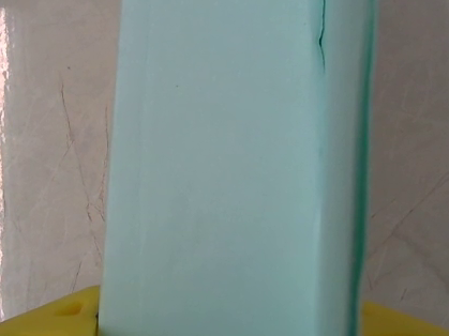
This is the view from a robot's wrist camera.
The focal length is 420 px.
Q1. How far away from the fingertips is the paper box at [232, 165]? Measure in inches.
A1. The paper box at [232, 165] lies roughly 1.6 in from the fingertips.

